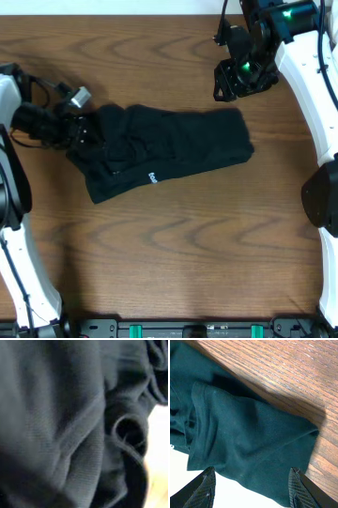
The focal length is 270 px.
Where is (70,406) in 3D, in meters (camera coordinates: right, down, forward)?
(-0.007, -0.008, 0.122)

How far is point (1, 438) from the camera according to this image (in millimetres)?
94

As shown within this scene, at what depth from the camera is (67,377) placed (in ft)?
0.392

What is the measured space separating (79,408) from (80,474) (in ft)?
0.101

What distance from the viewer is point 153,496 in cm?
36.0

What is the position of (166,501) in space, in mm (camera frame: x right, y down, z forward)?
(118, 115, 413)

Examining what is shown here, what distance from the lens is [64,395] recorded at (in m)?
0.120

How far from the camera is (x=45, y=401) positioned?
0.374 feet

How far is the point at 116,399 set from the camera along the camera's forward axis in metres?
0.182

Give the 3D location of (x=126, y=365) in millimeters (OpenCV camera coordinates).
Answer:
(27, -39, 193)

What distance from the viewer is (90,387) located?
124mm

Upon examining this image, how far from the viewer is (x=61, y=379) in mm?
119

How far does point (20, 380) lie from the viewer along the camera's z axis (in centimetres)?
10.5
